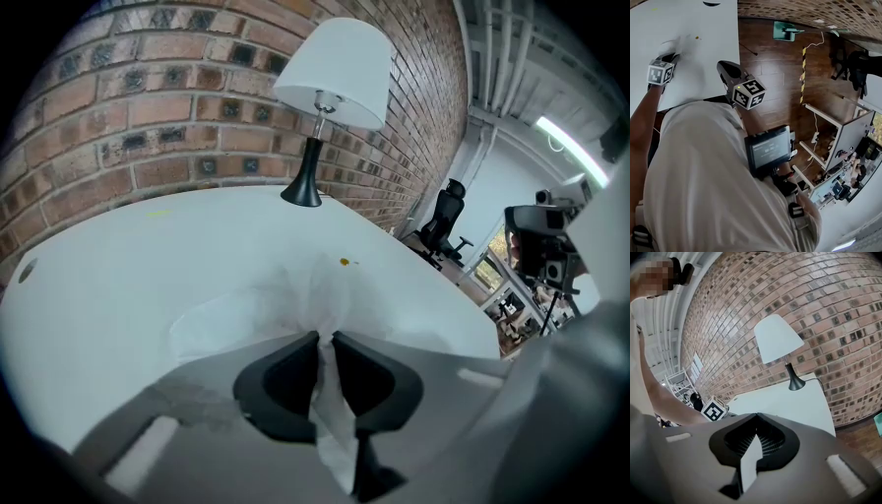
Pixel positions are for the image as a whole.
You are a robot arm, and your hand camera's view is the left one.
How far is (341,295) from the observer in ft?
0.476

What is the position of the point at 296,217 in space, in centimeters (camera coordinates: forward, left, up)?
(25.7, 3.9, 6.9)

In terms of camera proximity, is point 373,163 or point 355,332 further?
point 373,163

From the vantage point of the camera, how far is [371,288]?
171 mm

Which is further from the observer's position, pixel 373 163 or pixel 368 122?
pixel 373 163

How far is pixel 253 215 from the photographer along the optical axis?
228mm

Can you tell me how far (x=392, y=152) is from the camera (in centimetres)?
62.7

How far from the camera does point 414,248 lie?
217.3 cm

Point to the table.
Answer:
(108,265)

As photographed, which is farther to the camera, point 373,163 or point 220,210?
point 373,163

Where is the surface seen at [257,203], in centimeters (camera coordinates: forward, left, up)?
(26.1, 11.7, 10.1)

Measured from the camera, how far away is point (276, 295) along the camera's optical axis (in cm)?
13.4

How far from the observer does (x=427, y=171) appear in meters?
1.132

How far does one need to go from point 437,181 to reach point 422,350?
2599 mm

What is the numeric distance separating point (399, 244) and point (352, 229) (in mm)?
108

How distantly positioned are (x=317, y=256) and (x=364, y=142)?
556mm

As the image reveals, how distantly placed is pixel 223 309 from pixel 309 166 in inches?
11.68

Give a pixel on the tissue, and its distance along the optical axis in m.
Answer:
[266,310], 0.124 m

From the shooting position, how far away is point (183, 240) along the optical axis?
14.5 centimetres

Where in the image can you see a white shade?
[333,74]
